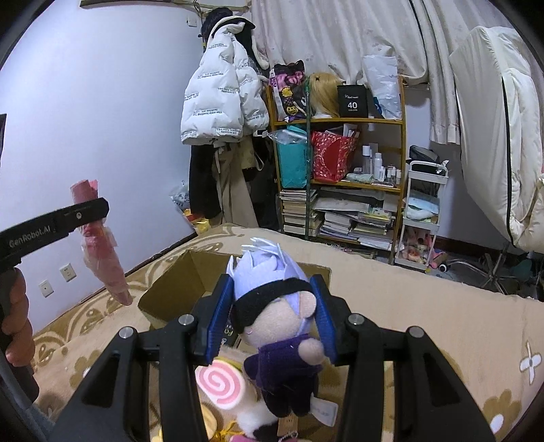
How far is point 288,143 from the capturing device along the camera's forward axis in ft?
3.243

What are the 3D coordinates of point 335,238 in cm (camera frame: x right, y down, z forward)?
(36.5, 6.8, 114.2)

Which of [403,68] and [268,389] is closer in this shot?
[268,389]

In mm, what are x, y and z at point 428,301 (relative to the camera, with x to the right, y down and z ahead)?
(310, 149, 307)

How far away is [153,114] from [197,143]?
1.678 feet

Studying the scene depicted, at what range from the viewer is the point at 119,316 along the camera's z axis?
343 mm

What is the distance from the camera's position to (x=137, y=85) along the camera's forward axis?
0.889 metres

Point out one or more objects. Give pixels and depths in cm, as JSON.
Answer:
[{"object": "plush doll", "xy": [277, 322], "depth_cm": 9.0}, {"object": "bag roll", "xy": [102, 252], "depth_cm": 14.6}, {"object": "cardboard box", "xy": [177, 292], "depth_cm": 32.3}, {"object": "pink swirl plush", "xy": [219, 384], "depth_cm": 19.2}]

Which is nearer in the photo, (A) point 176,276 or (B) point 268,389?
(B) point 268,389

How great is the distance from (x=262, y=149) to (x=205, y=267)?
3.504 feet

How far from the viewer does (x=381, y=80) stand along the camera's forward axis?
2.241 feet

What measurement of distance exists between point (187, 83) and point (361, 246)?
1.569 metres

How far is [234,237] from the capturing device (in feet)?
2.103

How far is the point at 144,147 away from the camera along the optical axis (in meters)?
1.059

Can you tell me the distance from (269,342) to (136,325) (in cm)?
39.2

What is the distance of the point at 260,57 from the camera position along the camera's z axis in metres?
0.992

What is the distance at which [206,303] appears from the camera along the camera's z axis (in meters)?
0.087
